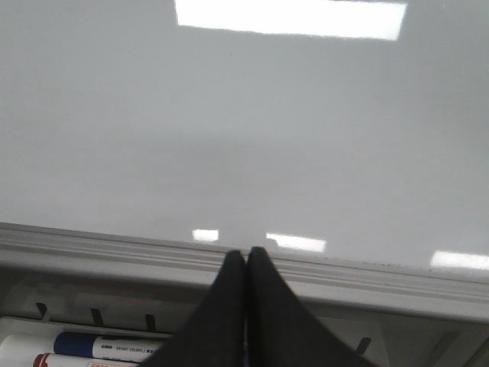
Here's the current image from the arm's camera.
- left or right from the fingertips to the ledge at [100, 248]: Left.
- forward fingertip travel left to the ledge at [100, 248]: 4.8 cm.
